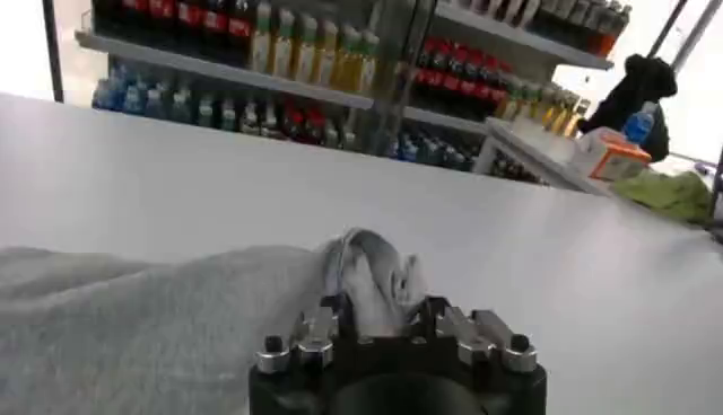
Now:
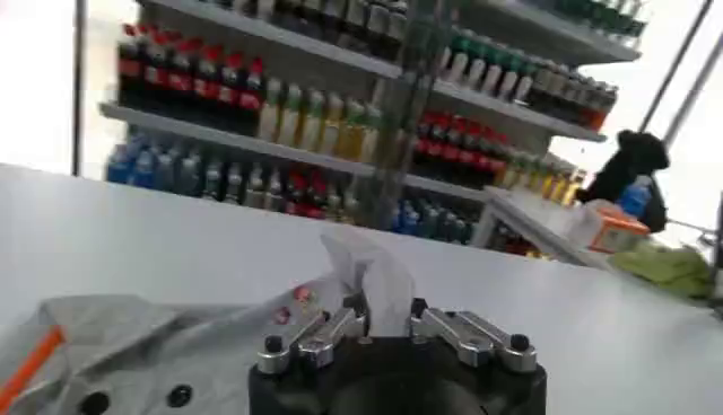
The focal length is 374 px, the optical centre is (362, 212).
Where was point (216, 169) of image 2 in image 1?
[208, 104]
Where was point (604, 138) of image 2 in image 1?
[611, 64]
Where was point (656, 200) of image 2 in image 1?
[661, 128]
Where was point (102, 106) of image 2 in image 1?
[78, 35]
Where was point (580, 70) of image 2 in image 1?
out of view
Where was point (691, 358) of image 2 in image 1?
[685, 274]
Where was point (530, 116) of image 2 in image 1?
[535, 42]
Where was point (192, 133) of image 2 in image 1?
[179, 65]
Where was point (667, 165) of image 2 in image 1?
[674, 92]
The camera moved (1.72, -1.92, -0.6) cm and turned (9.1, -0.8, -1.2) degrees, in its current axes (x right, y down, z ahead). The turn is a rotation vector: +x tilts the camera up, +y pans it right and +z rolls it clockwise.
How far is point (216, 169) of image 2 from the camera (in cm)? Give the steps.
In image 1: (208, 104)
Lens distortion: small
Without the rotation = (208, 104) rotated by (-9.1, 0.8, 1.2) degrees = (221, 163)
Shift in y = 163 - 169 = -6 px, too small to triangulate
Depth ~ 131.1 cm
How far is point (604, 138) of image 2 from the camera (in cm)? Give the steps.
In image 1: (611, 64)
Lens distortion: small
Without the rotation = (611, 64) rotated by (-9.1, 0.8, 1.2) degrees = (609, 133)
Shift in x = 609 - 604 = 5 px, too small to triangulate
Depth ~ 159.5 cm
